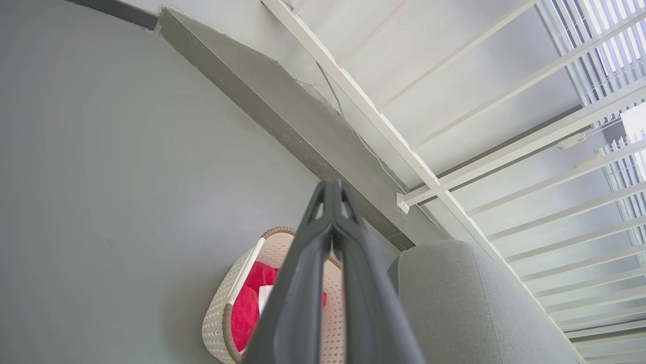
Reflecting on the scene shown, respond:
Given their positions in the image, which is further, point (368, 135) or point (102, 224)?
point (368, 135)

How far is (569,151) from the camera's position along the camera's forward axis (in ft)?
2.851

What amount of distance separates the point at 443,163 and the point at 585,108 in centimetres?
49.4

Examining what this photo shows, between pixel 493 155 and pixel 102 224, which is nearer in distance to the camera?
pixel 102 224

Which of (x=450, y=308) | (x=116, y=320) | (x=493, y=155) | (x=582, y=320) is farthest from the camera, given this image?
(x=582, y=320)

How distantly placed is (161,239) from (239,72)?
18.55 inches

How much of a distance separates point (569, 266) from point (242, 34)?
158.9 cm

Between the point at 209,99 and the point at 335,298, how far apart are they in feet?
1.919

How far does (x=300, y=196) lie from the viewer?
72.5 cm

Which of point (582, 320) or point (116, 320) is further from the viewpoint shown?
point (582, 320)

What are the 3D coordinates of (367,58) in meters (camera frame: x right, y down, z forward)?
(0.166, -0.427, 0.910)

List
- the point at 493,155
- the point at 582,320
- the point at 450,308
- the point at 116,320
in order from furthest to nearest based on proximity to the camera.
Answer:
the point at 582,320 → the point at 493,155 → the point at 450,308 → the point at 116,320

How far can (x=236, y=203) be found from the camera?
566mm

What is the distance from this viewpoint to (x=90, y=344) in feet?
1.009

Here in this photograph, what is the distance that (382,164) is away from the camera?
3.564 feet

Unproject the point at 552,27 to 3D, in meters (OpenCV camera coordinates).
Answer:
(0.632, -0.401, 0.639)

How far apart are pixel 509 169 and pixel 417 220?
17.04 inches

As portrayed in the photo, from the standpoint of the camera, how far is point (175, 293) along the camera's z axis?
1.331 ft

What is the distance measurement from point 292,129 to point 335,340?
539mm

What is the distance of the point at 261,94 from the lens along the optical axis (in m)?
0.698

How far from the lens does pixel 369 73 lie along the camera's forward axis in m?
0.942

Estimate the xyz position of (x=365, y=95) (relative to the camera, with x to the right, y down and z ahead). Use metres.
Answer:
(0.136, -0.247, 0.781)

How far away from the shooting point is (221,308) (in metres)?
0.340
